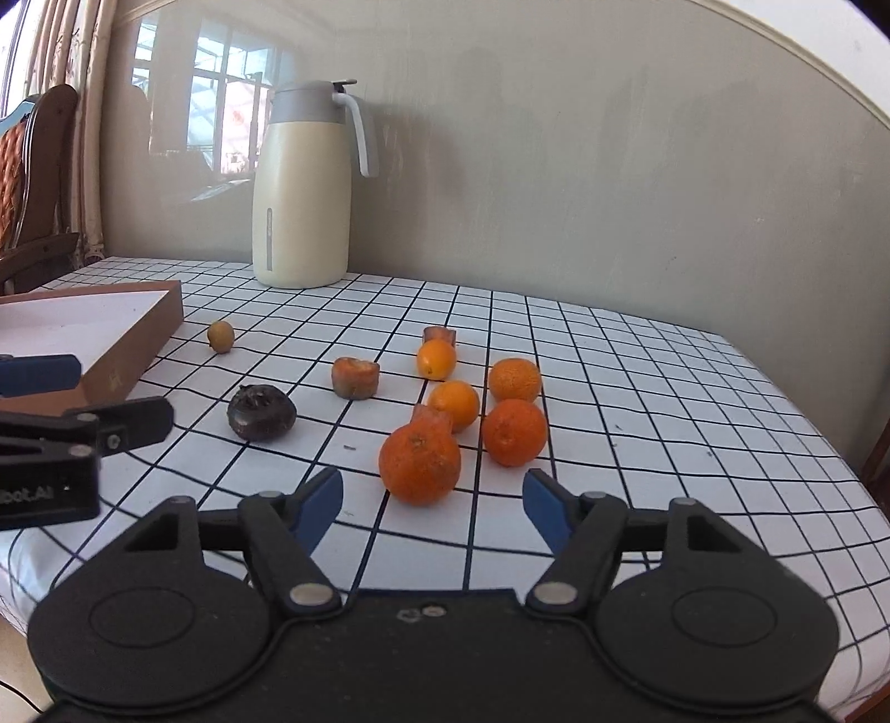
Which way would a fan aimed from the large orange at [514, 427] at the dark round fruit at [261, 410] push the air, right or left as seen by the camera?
left

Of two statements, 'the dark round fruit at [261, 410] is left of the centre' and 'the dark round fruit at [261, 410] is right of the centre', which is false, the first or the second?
the second

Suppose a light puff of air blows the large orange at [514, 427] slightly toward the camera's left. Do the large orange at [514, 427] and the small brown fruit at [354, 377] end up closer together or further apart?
closer together

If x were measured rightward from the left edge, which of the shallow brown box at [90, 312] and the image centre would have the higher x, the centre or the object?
the centre

